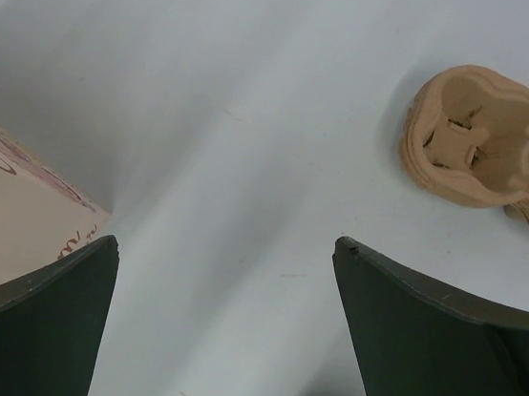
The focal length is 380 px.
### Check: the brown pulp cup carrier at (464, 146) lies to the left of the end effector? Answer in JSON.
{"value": false}

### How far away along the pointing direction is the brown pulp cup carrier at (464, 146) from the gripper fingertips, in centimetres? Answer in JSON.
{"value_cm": 16.5}

